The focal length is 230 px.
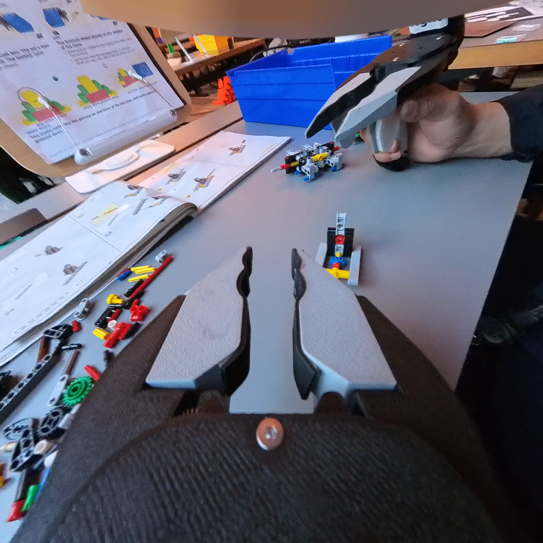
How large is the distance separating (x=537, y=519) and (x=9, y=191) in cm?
220.6

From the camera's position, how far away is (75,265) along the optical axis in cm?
29.3

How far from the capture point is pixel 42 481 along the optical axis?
152 mm

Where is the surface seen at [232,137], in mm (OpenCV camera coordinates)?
(-87, -297, 517)

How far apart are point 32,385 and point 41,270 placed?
0.570 feet

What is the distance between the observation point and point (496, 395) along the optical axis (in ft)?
0.671

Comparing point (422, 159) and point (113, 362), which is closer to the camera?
point (113, 362)

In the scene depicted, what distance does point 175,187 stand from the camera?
0.400m

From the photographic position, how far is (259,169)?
1.319ft

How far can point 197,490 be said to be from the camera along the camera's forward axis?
0.042 m

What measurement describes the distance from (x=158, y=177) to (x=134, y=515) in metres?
0.495

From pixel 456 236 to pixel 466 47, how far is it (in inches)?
18.14

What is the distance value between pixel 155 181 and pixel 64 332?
1.000ft

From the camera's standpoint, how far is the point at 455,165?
1.000ft

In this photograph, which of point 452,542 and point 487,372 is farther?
point 487,372

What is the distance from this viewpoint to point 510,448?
0.185 meters

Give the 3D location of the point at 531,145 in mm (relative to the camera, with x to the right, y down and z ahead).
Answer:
(297, -144, 264)

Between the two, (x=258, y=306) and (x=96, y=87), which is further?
(x=96, y=87)

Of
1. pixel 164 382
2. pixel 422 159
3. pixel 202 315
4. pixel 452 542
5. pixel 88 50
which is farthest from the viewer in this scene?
pixel 88 50

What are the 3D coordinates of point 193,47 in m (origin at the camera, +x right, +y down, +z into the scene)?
(-0.611, -1.760, 1.834)

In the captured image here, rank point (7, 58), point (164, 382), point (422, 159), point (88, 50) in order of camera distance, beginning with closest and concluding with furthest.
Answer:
point (164, 382) → point (422, 159) → point (7, 58) → point (88, 50)

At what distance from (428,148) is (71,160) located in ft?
1.764

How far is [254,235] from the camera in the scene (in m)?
0.285
